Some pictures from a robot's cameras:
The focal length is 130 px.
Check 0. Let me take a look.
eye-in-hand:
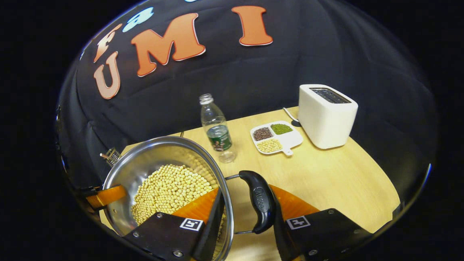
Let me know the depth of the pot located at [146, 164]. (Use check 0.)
approx. 21.6 cm

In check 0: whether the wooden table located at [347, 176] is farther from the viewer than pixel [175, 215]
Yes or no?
yes

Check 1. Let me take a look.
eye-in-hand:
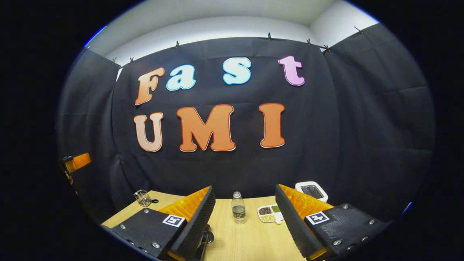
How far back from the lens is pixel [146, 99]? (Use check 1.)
approx. 69.5 cm

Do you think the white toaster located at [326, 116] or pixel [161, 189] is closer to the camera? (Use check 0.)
pixel [161, 189]

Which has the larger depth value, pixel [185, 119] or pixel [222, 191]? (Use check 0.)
pixel [185, 119]

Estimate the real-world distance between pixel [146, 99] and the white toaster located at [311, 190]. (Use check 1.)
approx. 111.1 cm

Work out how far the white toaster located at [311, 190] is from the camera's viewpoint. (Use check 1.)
approx. 43.3 cm

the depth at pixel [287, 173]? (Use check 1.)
approx. 73.2 cm

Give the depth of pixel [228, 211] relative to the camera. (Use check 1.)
approx. 55.8 cm

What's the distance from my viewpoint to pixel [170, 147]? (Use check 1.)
approx. 74.1 cm

